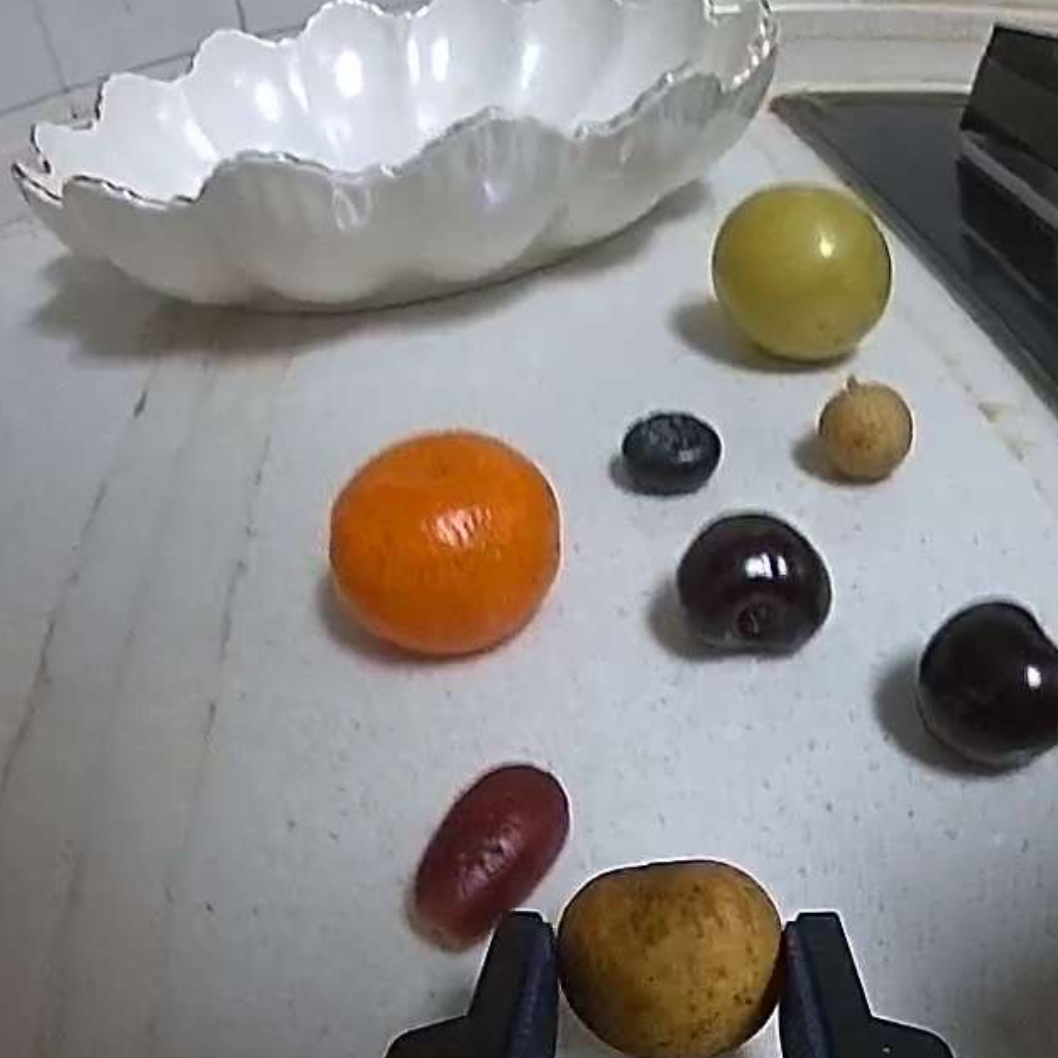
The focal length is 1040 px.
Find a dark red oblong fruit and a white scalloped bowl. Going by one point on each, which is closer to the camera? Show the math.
Dark red oblong fruit: at (490, 849), depth ≈ 15.4 cm
White scalloped bowl: at (408, 179), depth ≈ 24.1 cm
Depths: 15.4 < 24.1
Answer: dark red oblong fruit
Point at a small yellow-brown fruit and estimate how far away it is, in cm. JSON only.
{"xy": [668, 959], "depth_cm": 10.7}
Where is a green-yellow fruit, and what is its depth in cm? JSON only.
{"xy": [801, 272], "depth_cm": 24.5}
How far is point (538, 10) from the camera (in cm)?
41.5
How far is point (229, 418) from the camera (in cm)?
27.3
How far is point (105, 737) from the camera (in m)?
0.191
